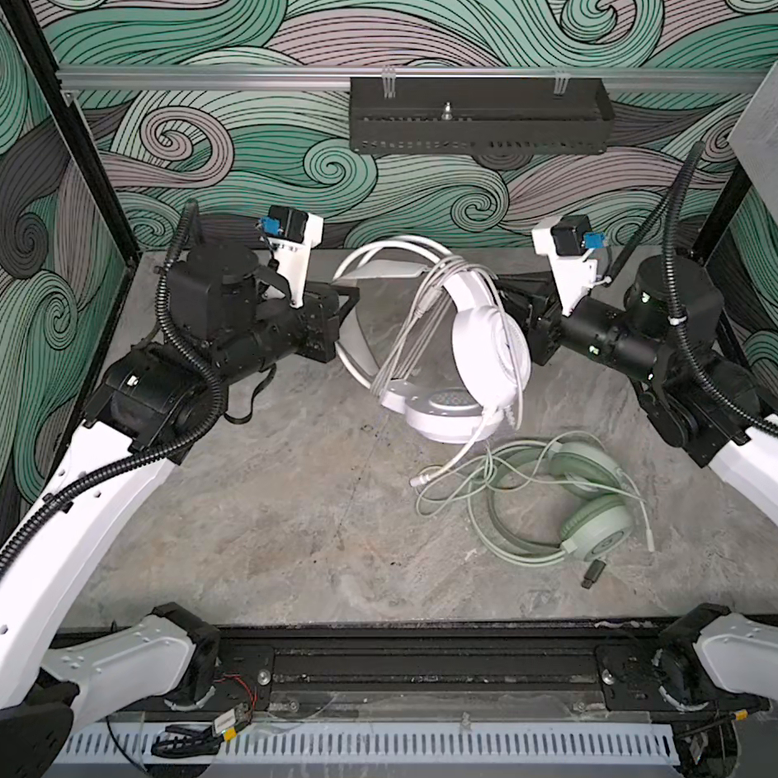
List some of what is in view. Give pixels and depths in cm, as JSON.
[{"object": "black perforated metal tray", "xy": [489, 120], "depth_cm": 97.7}]
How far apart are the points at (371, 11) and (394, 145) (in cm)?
22.8
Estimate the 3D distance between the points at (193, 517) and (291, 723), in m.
0.308
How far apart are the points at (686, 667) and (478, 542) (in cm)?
29.2
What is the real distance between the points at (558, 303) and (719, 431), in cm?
17.6
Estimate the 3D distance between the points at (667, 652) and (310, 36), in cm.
96.3
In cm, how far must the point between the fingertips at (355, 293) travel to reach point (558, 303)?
21.8
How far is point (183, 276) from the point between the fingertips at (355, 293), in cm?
23.8
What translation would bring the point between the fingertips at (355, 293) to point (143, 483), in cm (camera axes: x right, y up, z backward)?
-14.2, -14.3, 22.4
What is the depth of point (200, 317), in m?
0.462
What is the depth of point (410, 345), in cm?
58.6
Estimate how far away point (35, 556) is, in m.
0.398
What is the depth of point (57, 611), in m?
0.409
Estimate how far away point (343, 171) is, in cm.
115.7
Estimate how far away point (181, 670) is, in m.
0.634
